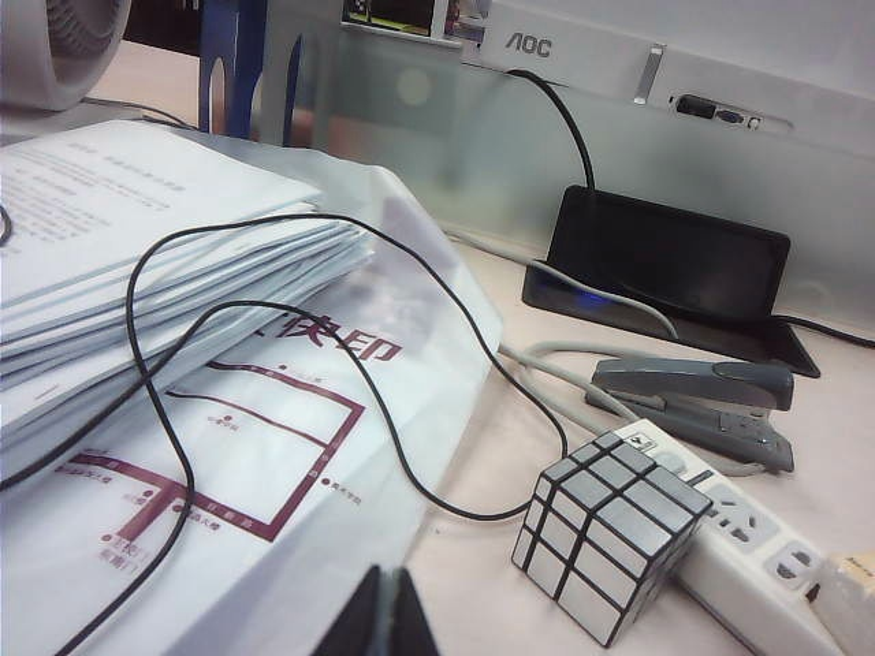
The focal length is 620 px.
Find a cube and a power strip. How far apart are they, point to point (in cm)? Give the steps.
Cube: pixel (611, 520), depth ≈ 25.5 cm
Power strip: pixel (748, 567), depth ≈ 27.8 cm
Gap in the image plane ≈ 7.2 cm
Depth gap = 27.8 − 25.5 = 2.3 cm
Total distance = √(gap in the image plane² + depth gap²) = √(7.2² + 2.3²) = 7.6 cm
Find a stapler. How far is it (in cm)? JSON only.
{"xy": [712, 403], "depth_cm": 40.4}
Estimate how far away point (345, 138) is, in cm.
66.1
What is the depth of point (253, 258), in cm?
35.0
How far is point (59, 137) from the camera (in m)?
0.449
